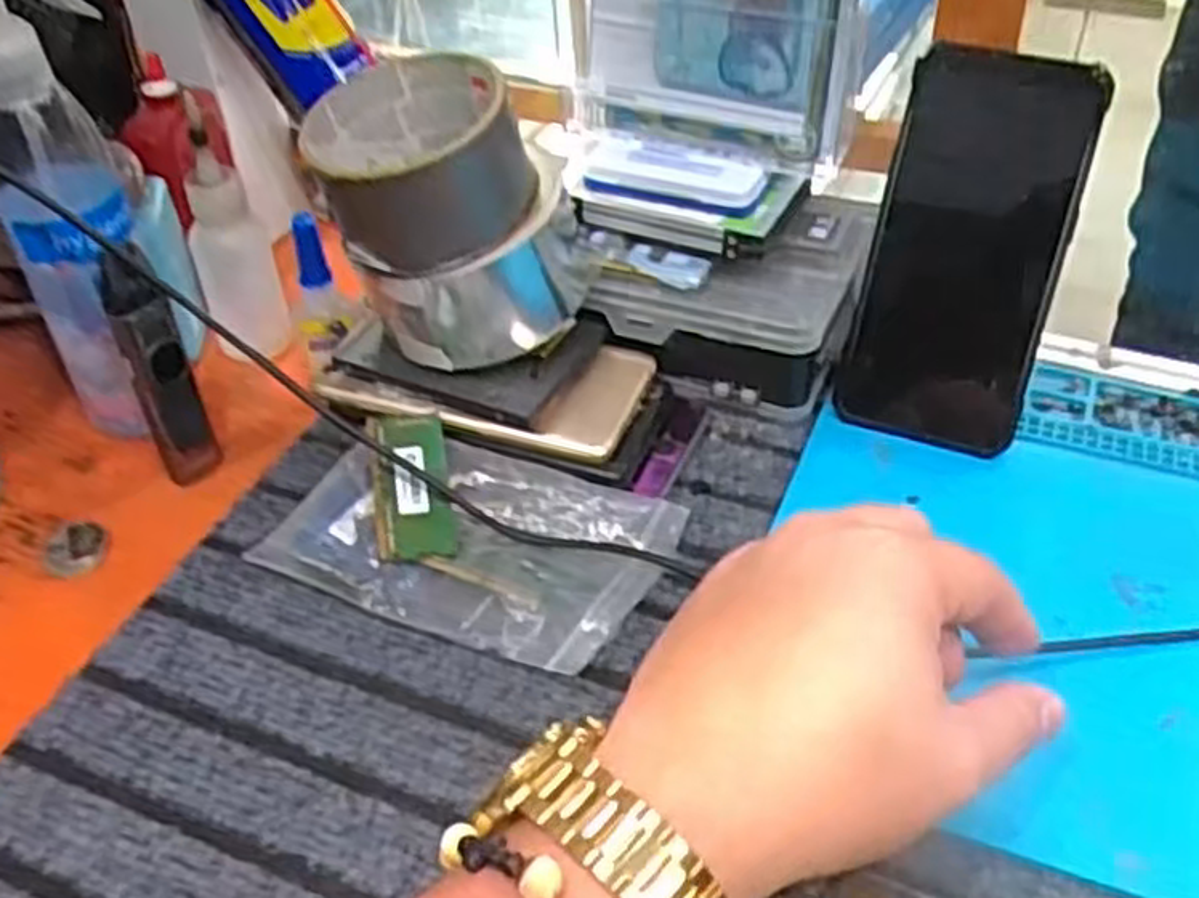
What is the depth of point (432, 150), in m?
0.417
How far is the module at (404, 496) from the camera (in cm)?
45.3
